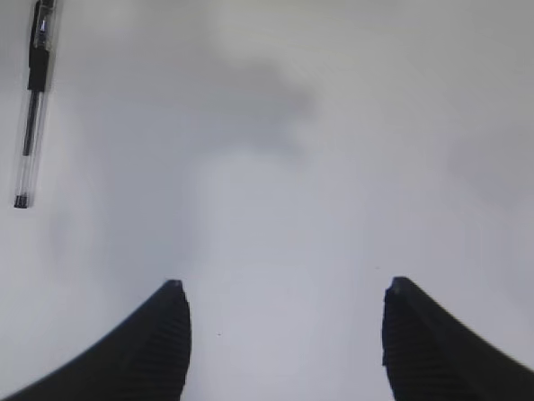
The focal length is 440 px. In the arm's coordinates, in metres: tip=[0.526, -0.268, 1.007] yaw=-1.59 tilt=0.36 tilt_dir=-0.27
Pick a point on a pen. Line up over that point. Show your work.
Pen: at (34, 99)
Where the gripper would land: (253, 209)
Error right in the picture ≈ -0.153 m
Error up in the picture ≈ 0.080 m
Picture right, in the arm's axes = (cos(yaw), sin(yaw)) = (cos(-1.59), sin(-1.59)) = (-0.019, -1.000)
Picture up, in the arm's axes = (-sin(yaw), cos(yaw)) = (1.000, -0.019)
Move = error right · picture right + error up · picture up = -0.153 · (-0.019, -1.000) + 0.080 · (1.000, -0.019) = (0.083, 0.151) m
Goal = tip + move = (0.526, -0.268) + (0.083, 0.151) = (0.609, -0.117) m
Distance to move = √(0.083² + 0.151²) = 0.172 m
Lined up to begin with (within 0.02 m)? 0.172 ≥ 0.02, so no
